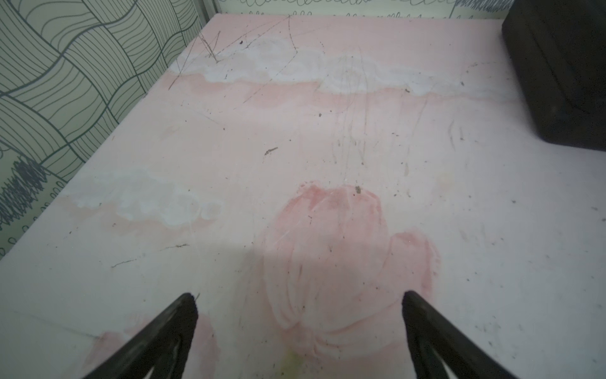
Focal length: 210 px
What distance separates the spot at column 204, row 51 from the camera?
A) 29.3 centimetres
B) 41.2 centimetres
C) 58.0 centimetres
A) 29.3 centimetres
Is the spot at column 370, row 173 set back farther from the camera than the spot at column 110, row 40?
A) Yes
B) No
B) No
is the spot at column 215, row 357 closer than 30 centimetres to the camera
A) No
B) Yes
B) Yes
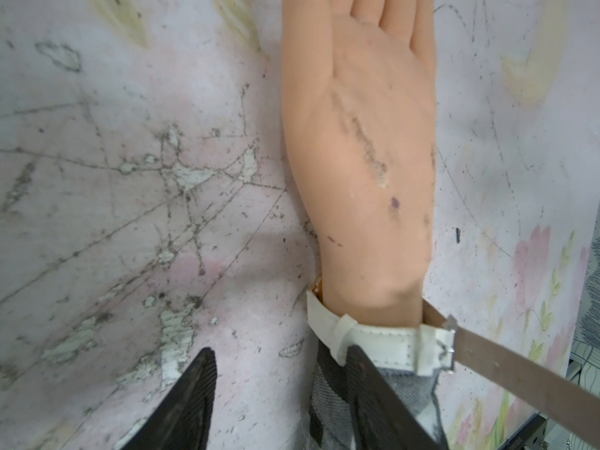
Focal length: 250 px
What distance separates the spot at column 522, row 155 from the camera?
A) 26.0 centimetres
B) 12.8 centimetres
A) 26.0 centimetres
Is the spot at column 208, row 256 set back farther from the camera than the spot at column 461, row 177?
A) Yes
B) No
B) No
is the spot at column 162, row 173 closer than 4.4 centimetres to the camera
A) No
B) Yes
A) No
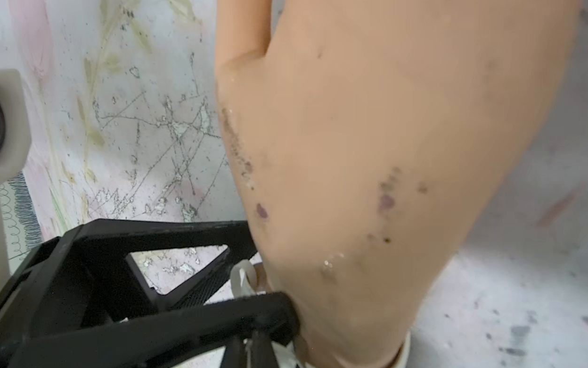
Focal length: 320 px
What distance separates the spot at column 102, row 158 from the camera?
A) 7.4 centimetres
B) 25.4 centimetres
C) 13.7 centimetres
B) 25.4 centimetres
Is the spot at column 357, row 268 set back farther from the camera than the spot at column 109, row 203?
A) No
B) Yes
A) No
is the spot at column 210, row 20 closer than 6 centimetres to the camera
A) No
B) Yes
A) No
